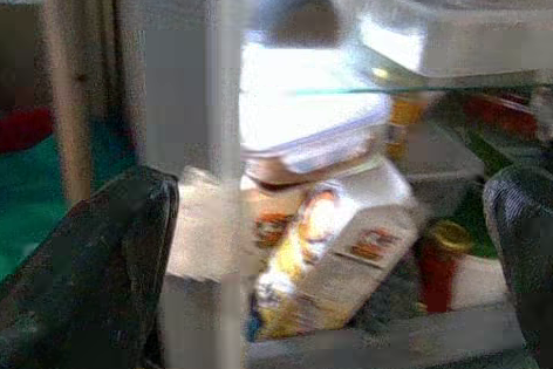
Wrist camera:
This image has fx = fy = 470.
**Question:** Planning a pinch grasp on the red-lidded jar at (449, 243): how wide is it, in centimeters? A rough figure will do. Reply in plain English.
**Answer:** The estimated width of the red-lidded jar at (449, 243) is 4 centimeters.

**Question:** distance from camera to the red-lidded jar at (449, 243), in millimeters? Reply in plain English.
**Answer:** Looking through the camera, the red-lidded jar at (449, 243) is about 435 millimeters away.

